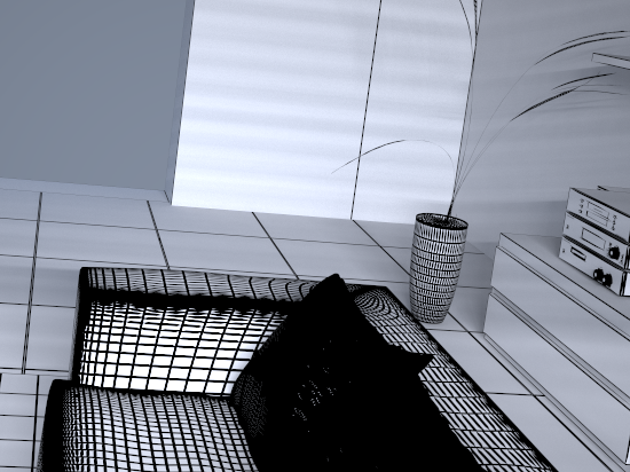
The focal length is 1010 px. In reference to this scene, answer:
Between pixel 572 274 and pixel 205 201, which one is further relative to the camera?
pixel 205 201

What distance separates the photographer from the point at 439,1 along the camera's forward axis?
5775 millimetres

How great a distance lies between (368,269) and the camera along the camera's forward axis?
5077 millimetres

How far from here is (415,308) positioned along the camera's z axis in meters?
4.41

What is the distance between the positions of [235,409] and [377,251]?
115 inches

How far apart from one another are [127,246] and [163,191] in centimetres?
123

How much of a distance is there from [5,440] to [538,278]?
1999 millimetres

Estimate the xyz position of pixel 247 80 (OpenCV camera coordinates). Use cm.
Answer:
(-37, -87, 564)

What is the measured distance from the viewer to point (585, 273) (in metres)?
3.77

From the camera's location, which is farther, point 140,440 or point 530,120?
point 530,120

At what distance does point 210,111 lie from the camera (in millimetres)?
5638

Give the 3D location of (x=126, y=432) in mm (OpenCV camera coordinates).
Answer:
(-438, 451, 2403)

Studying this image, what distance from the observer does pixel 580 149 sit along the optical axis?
475cm

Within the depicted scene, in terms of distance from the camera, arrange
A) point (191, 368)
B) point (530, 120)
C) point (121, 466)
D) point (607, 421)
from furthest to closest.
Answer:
point (530, 120)
point (607, 421)
point (191, 368)
point (121, 466)

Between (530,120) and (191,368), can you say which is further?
(530,120)

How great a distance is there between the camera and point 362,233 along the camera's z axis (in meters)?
5.75

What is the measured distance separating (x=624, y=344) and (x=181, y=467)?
5.35 ft

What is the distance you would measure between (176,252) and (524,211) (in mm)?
1768

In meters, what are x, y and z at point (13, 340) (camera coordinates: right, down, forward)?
(-1.06, 0.37, 3.58)

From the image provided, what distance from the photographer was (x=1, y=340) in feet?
11.7

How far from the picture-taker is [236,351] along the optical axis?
2.69 m

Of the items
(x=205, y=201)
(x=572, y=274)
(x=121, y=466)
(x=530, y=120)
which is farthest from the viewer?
(x=205, y=201)

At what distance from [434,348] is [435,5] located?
11.9ft
